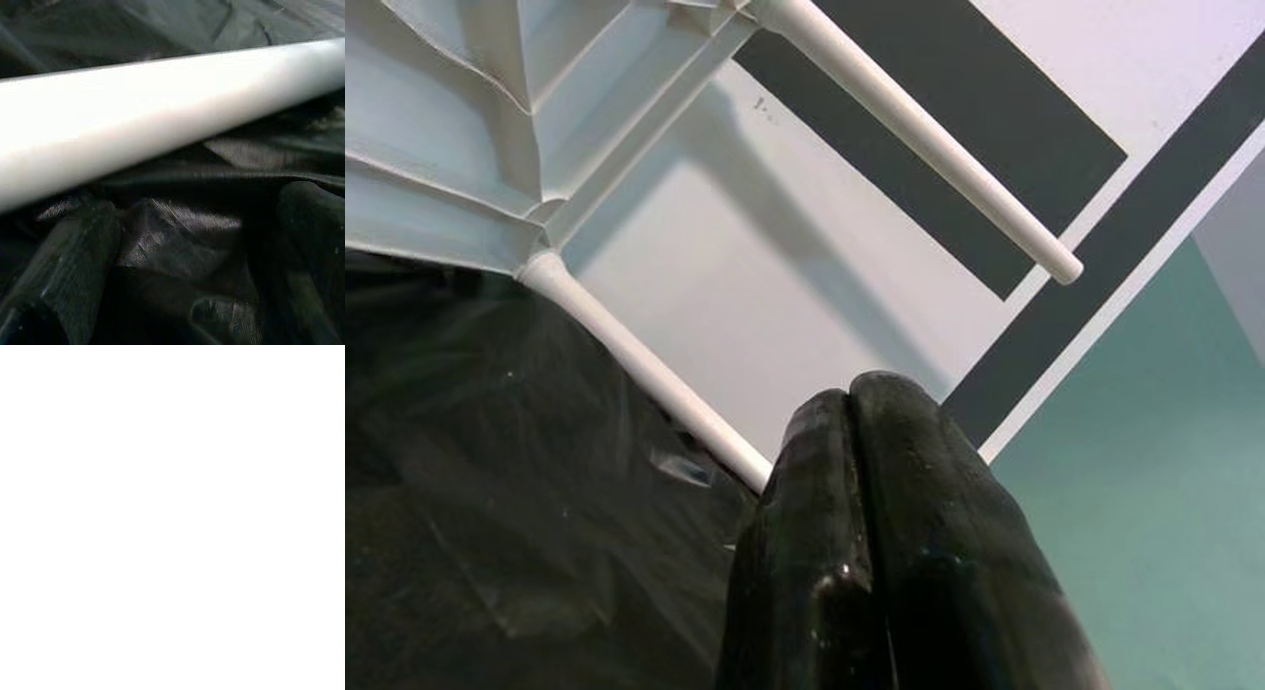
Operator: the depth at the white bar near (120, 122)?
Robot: It's roughly 3.6 inches from the lens.
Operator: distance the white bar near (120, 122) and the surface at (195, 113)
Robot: 1.1 inches
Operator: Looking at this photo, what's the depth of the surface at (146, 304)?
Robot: It's roughly 3.3 inches from the lens.
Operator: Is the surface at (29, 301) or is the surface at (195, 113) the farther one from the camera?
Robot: The surface at (195, 113) is further away.
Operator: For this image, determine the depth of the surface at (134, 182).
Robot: Approximately 4.0 inches.
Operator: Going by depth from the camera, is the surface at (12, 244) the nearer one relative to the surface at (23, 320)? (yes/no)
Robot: no
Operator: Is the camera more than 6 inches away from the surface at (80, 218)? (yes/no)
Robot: no
